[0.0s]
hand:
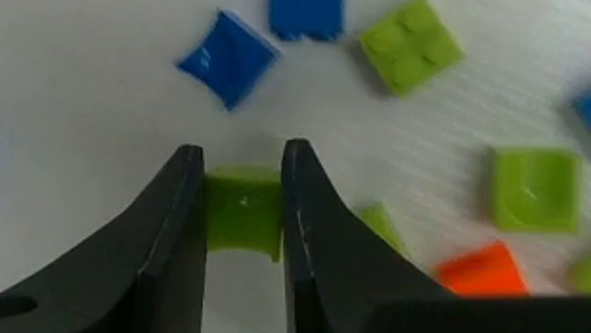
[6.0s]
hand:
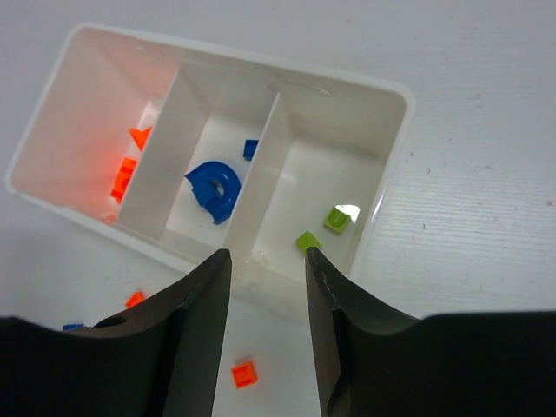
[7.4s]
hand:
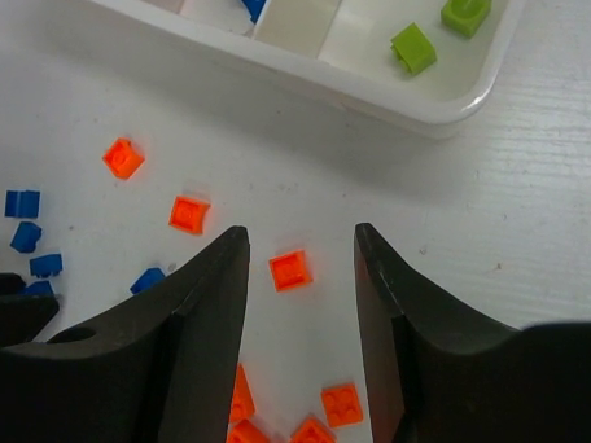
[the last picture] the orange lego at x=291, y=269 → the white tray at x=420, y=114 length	12 cm
